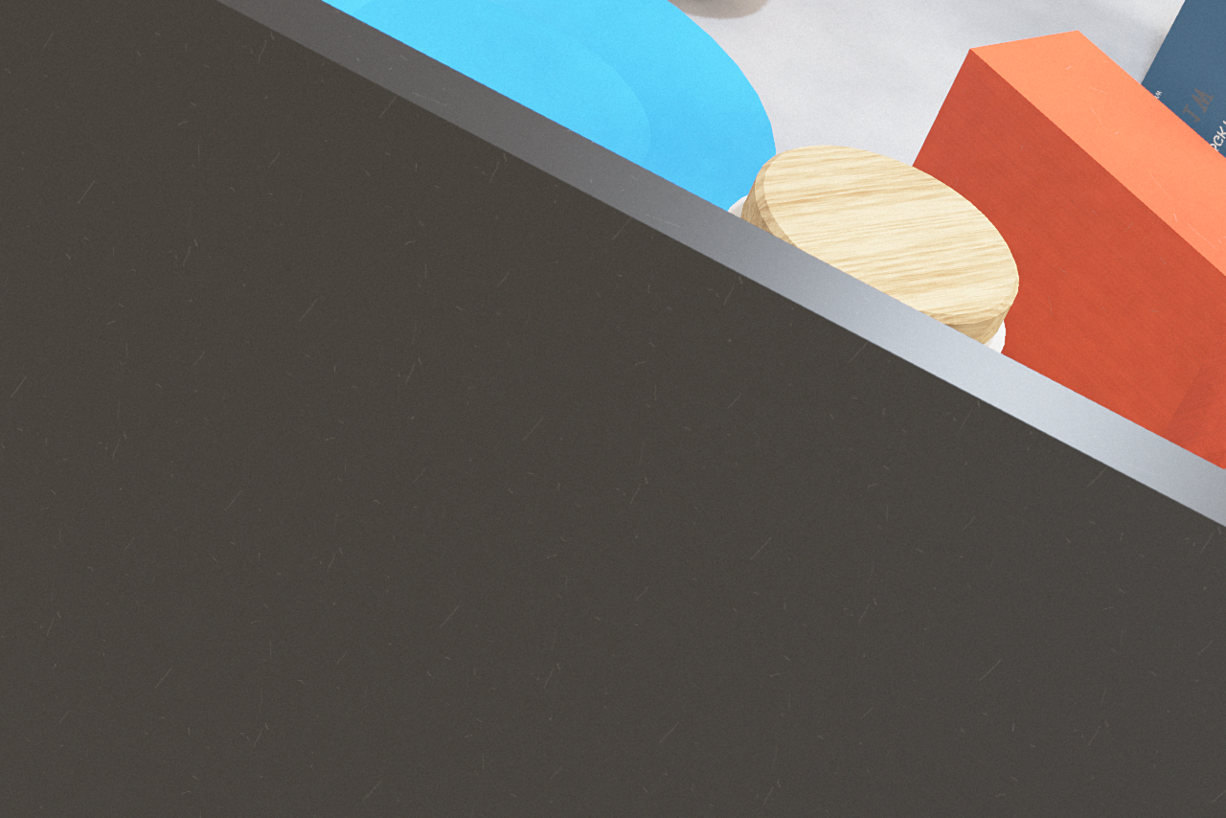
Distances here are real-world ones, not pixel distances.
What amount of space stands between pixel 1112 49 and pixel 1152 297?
11.96 inches

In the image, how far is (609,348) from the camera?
81.5cm

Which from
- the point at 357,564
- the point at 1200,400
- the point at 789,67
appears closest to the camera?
the point at 357,564

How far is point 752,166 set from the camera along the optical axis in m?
1.371

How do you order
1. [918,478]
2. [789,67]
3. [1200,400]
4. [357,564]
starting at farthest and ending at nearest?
[789,67], [1200,400], [357,564], [918,478]

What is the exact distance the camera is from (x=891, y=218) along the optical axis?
1.126 m

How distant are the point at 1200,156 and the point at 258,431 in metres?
0.557

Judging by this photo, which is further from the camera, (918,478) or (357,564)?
(357,564)

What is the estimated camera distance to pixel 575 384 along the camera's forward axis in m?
0.822

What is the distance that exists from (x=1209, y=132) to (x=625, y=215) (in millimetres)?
772

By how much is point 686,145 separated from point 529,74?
0.204 ft

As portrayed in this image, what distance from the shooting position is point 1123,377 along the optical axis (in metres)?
1.307

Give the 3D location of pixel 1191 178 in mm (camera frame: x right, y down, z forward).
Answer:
(195, -78, 1313)

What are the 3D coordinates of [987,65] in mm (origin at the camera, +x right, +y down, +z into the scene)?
(128, -117, 1325)

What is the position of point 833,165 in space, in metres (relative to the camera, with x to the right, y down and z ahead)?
(0.065, -0.071, 1.139)

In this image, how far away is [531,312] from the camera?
0.818 meters

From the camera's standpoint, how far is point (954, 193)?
1.151m

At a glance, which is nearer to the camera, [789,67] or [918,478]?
[918,478]

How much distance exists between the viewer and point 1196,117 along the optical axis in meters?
1.534

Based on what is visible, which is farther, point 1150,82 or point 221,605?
point 1150,82

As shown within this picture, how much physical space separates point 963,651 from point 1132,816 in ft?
0.168

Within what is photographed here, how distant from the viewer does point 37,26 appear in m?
0.824
